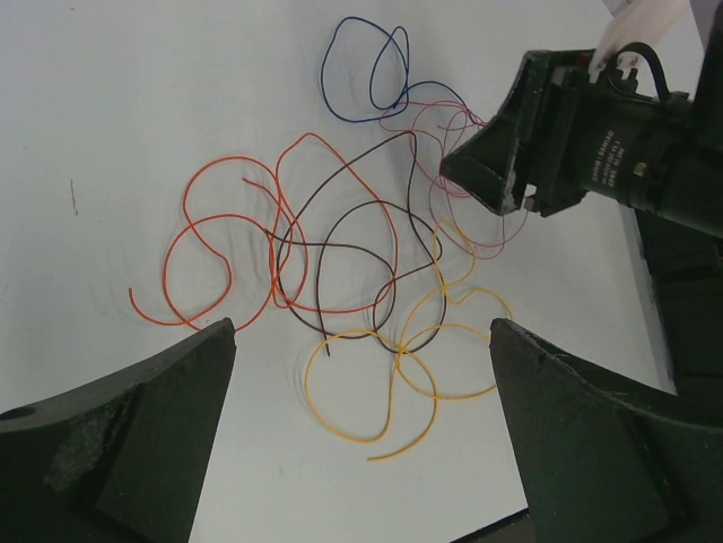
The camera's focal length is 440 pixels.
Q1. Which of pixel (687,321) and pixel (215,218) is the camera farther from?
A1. Pixel (687,321).

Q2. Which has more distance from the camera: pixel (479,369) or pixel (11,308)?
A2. Pixel (479,369).

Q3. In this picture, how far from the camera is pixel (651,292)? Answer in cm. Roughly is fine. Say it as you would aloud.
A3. Fifty-three centimetres.

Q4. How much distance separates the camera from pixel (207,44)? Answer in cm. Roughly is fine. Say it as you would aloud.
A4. Thirty-six centimetres.

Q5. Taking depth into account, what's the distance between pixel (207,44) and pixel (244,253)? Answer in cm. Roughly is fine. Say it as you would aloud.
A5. Eighteen centimetres.

